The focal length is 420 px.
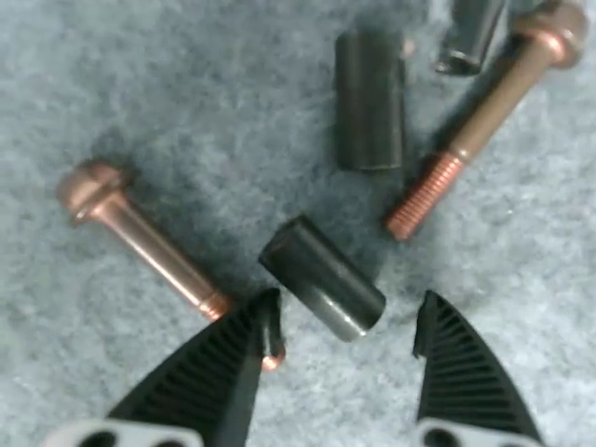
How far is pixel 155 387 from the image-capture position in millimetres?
82

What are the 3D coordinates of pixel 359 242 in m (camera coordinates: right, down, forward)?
(0.015, 0.005, 0.121)

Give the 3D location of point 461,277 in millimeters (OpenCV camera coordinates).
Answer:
(45, 16, 125)

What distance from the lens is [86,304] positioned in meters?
0.117

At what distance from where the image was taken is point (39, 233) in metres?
0.113

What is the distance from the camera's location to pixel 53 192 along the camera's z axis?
0.367 ft

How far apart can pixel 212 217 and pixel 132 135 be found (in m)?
0.030

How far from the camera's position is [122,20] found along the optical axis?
10.8cm

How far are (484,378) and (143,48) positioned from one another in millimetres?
113

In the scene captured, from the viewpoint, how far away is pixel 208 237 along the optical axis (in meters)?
0.117

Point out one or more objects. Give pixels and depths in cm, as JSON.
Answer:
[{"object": "copper bolt", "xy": [141, 237], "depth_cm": 10.6}, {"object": "black sleeve", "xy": [322, 276], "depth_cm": 10.7}]

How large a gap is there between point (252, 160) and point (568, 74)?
93 mm

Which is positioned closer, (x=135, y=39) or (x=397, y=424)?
(x=135, y=39)

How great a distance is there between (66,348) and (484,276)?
122 mm

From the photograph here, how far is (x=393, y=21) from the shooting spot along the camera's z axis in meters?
0.113

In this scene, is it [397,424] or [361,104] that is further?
[397,424]

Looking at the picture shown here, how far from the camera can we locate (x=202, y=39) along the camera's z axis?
4.33 inches

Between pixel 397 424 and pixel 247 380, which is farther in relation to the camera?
pixel 397 424
